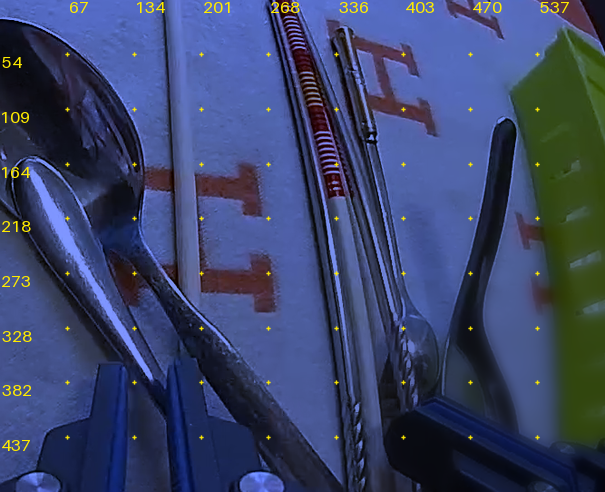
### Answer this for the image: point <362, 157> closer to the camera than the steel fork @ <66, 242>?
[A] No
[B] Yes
A

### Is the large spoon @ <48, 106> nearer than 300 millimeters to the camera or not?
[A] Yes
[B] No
A

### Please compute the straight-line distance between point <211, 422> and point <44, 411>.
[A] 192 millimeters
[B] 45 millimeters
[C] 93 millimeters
B

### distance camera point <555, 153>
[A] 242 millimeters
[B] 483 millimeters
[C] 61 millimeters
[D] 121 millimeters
A

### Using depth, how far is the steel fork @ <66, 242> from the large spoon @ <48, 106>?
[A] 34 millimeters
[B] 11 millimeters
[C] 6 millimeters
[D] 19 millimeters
A

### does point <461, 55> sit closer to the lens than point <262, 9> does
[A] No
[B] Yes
A

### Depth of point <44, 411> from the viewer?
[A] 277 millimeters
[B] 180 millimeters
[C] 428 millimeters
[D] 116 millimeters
D

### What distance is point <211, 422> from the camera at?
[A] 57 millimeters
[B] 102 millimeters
B

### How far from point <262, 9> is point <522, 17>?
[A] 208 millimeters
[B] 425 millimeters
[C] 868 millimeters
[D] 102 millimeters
A

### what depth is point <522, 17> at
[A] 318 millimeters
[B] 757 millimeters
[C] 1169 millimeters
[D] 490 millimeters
A

